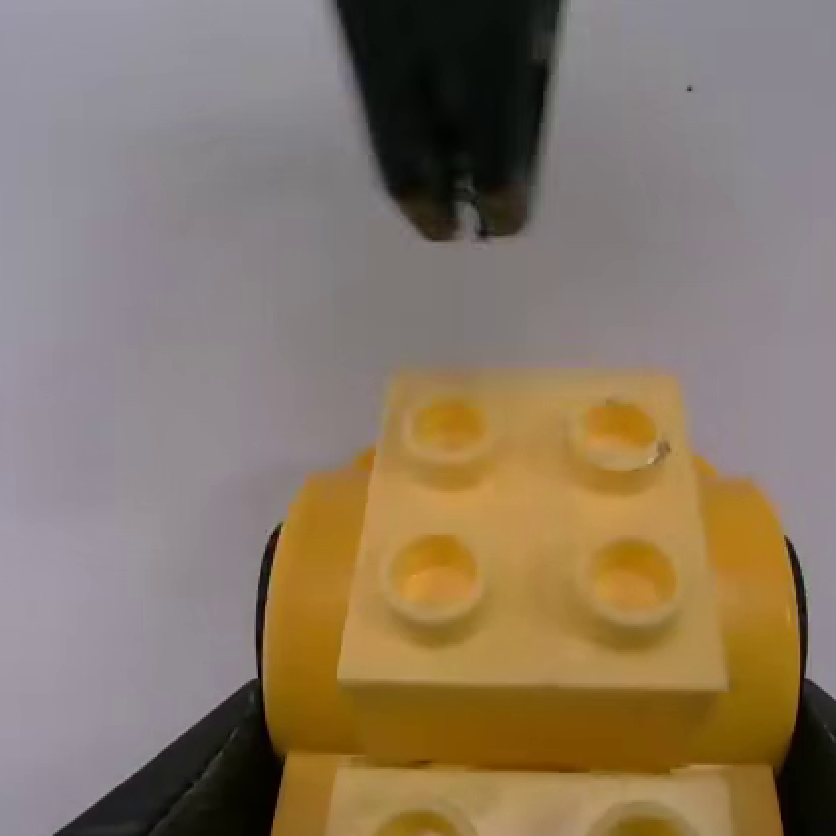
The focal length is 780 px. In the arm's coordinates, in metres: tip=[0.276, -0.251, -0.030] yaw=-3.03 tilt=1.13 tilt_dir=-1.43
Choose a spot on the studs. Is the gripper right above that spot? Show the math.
Studs: pixel (438, 577)
Where the gripper would land: (516, 727)
Error right in the image ≈ -0.005 m
Error up in the image ≈ 0.003 m
Image right, in the arm's axes = (cos(yaw), sin(yaw)) = (cos(-3.03), sin(-3.03)) = (-0.994, -0.111)
Image up, in the arm's axes = (-sin(yaw), cos(yaw)) = (0.111, -0.994)
Move = error right × image right + error up × image up = -0.005 × (-0.994, -0.111) + 0.003 × (0.111, -0.994) = (0.005, -0.002) m
Target = tip + move = (0.276, -0.251) + (0.005, -0.002) = (0.281, -0.253) m
Length of the move = √(0.005² + (-0.002)²) = 0.005 m
Lined up (within 0.02 m)? 0.005 < 0.02, so yes
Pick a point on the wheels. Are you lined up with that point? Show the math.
Wheels: pixel (319, 621)
Where the gripper would land: (516, 727)
Error right in the image ≈ -0.017 m
Error up in the image ≈ 0.002 m
Image right, in the arm's axes = (cos(yaw), sin(yaw)) = (cos(-3.03), sin(-3.03)) = (-0.994, -0.111)
Image up, in the arm's axes = (-sin(yaw), cos(yaw)) = (0.111, -0.994)
Move = error right × image right + error up × image up = -0.017 × (-0.994, -0.111) + 0.002 × (0.111, -0.994) = (0.017, 0.000) m
Target = tip + move = (0.276, -0.251) + (0.017, 0.000) = (0.293, -0.251) m
Length of the move = √(0.017² + 0.000²) = 0.017 m
Lined up (within 0.02 m)? 0.017 < 0.02, so yes
